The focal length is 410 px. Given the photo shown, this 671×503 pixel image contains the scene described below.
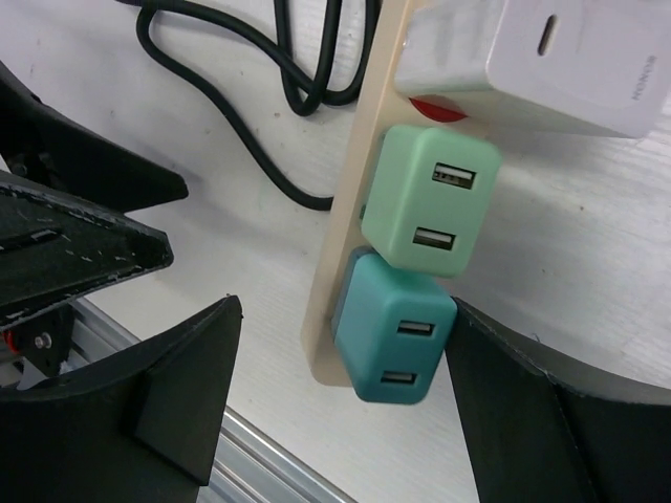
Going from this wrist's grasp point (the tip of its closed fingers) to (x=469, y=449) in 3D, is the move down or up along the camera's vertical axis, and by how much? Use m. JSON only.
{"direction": "down", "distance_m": 0.037}

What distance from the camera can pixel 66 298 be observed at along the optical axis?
0.466 ft

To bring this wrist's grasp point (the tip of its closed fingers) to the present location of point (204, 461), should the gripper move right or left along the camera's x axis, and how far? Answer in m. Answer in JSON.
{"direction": "left", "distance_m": 0.037}

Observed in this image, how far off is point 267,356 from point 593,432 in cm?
21.6

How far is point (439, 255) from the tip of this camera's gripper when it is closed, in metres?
0.043

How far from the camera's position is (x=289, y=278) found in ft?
0.781

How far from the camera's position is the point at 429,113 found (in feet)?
0.467

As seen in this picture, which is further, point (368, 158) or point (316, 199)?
point (316, 199)

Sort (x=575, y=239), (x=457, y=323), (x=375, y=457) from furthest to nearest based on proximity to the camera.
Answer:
(x=375, y=457), (x=575, y=239), (x=457, y=323)

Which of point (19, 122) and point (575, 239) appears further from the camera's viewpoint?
point (19, 122)

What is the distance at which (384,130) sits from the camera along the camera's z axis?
0.468 ft

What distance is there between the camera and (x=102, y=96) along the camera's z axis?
28.3 centimetres

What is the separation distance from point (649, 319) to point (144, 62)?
0.308 metres

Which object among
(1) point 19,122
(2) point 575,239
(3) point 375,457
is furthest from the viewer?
(3) point 375,457

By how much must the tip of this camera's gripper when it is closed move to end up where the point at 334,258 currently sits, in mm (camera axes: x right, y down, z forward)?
(-2, -18, 9)

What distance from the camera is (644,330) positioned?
0.165 metres

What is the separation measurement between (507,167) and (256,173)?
0.135 m

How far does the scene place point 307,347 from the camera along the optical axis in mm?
176

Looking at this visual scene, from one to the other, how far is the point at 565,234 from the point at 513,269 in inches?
1.02

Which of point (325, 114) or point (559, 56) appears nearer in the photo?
point (559, 56)

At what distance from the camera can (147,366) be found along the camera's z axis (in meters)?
0.085

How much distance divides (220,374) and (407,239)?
2.78 inches

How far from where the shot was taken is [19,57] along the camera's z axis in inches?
12.51

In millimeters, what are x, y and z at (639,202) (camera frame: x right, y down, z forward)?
(116, -22, 160)

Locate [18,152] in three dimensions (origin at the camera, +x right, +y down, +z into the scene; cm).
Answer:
(-16.0, -5.2, 20.0)

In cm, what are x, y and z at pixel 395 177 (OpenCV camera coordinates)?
(1.6, -2.4, 12.5)

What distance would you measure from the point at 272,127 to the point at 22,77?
0.792ft
